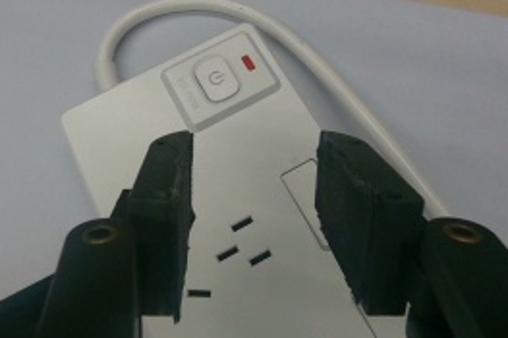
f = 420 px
Operator: If I'm looking into the lens and want the power strip moved next to the power button seen at (215, 82), do I move it to my left or right?
1: left
2: right
Robot: 1
Operator: Pushing the power strip over toward the power button seen at (215, 82): right or left, camera view?
1: left
2: right
Robot: 2
